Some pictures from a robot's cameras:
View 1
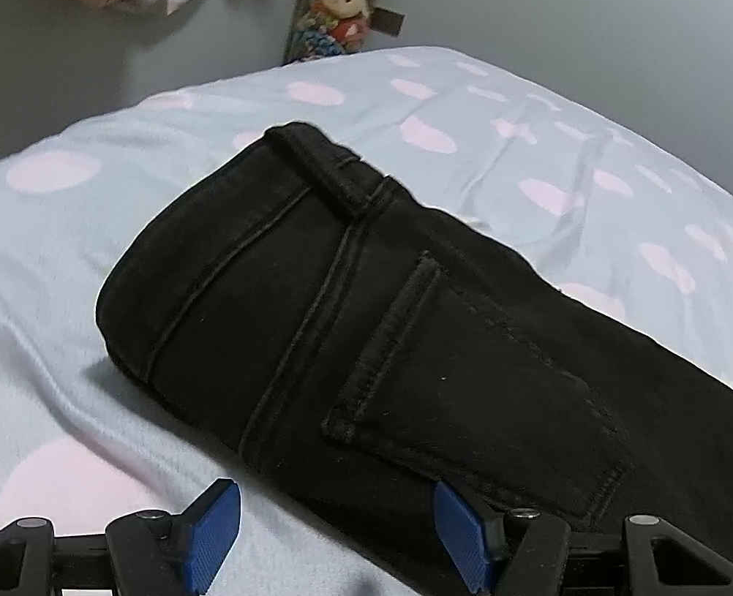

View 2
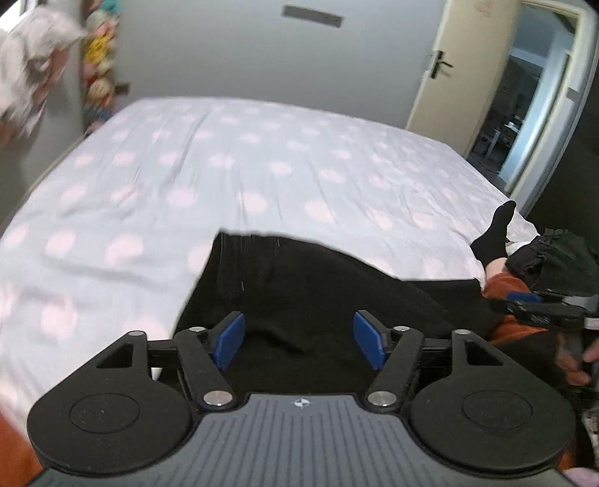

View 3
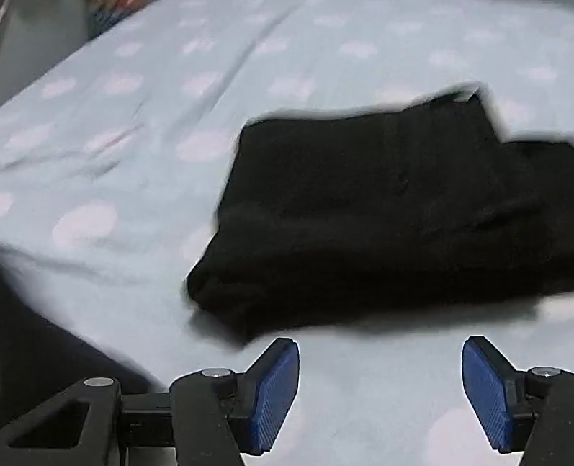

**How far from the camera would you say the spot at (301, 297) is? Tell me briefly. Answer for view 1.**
It's about 20.2 cm away.

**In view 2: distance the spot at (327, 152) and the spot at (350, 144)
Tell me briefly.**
Straight line: 16.0 cm.

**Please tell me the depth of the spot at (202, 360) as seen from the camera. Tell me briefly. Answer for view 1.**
The camera is 19.0 cm from the spot at (202, 360).

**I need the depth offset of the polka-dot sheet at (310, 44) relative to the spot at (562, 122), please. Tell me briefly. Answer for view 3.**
Roughly 24.0 cm.

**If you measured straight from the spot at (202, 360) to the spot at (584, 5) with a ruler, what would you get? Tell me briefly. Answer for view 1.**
Somewhere around 183.0 cm.

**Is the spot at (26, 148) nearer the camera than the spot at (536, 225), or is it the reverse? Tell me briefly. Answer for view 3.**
Looks like the spot at (536, 225).

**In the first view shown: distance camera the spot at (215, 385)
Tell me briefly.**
The spot at (215, 385) sits about 19.0 cm away.

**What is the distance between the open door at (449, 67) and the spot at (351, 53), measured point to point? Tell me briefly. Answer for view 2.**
Approximately 79.1 cm.

